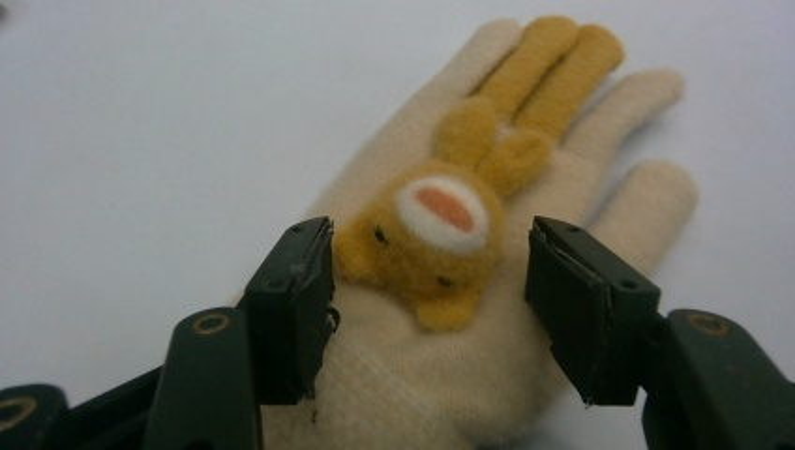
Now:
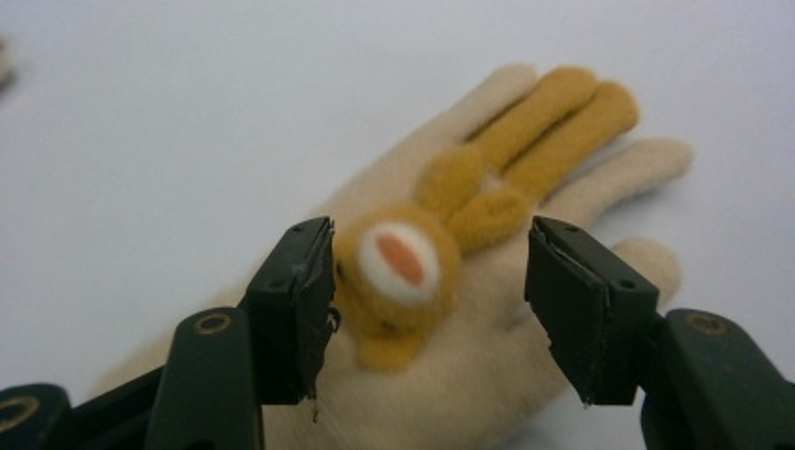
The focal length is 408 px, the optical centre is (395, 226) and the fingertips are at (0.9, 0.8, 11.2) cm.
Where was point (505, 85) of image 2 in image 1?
[494, 40]
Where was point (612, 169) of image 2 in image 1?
[616, 102]
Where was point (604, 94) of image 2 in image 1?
[588, 36]
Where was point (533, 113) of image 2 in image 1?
[529, 61]
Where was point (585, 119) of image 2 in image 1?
[578, 59]
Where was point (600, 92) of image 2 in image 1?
[584, 35]
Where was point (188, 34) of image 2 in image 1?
out of view
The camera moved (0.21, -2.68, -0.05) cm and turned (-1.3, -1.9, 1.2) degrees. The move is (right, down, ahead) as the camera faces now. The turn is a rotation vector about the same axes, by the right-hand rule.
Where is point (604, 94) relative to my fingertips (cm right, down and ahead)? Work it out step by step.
In image 1: (588, 36)
Lens distortion: small
With the camera's turn undone = (588, 36) rotated by (1.3, 1.9, -1.2) degrees = (603, 17)
Parallax in y = 17 - 94 = -77 px
Pixels from centre = 17 - 226 = -209 px
Depth = (focal length × move down - pixels from centre × move ahead) / parallax = (408 × (-2.68) - (-209) × (-0.05)) / (-77) = (-1093.44 - 10.45) / (-77) = -1103.89 / (-77) = 14.3 cm
Right of the camera = (x - centre x) × depth / focal length = (604 - 395) × 14.3 / 408 = 7.3 cm
Down from the camera = (y - centre y) × depth / focal length = (94 - 226) × 14.3 / 408 = -4.6 cm
From the fingertips = (right, down, depth) - fingertips = (7.3, -4.6, 14.3) - (0.9, 0.8, 11.2) = (6.4, -5.4, 3.1) cm
Between the fingers? no
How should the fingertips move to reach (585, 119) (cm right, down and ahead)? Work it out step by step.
In image 1: (578, 59)
Lens distortion: small
With the camera's turn undone = (578, 59) rotated by (1.3, 1.9, -1.2) degrees = (593, 41)
Parallax in y = 41 - 119 = -78 px
Pixels from centre = 41 - 226 = -185 px
Depth = (focal length × move down - pixels from centre × move ahead) / parallax = (408 × (-2.68) - (-185) × (-0.05)) / (-78) = (-1093.44 - 9.25) / (-78) = -1102.69 / (-78) = 14.1 cm
Right of the camera = (x - centre x) × depth / focal length = (585 - 395) × 14.1 / 408 = 6.6 cm
Down from the camera = (y - centre y) × depth / focal length = (119 - 226) × 14.1 / 408 = -3.7 cm
From the fingertips = (right, down, depth) - fingertips = (6.6, -3.7, 14.1) - (0.9, 0.8, 11.2) = (5.7, -4.5, 2.9) cm
Between the fingers? no
